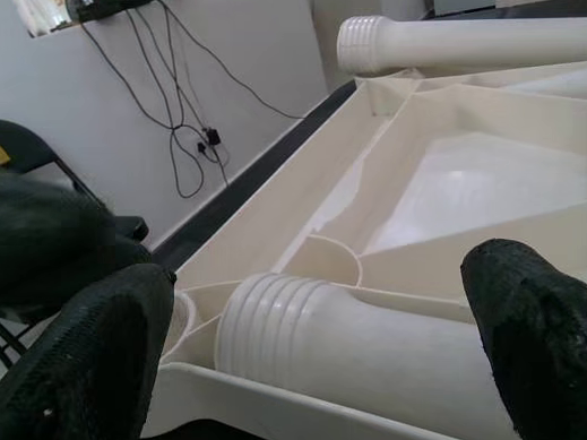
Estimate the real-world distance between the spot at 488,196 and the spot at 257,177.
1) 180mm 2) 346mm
1) 180mm

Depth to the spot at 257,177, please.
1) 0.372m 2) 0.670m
1) 0.372m

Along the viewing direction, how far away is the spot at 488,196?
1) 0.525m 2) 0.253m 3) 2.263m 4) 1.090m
2) 0.253m

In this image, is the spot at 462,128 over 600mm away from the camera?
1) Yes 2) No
2) No

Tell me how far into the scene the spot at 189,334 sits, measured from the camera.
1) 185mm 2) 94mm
1) 185mm

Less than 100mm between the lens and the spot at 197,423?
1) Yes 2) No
2) No

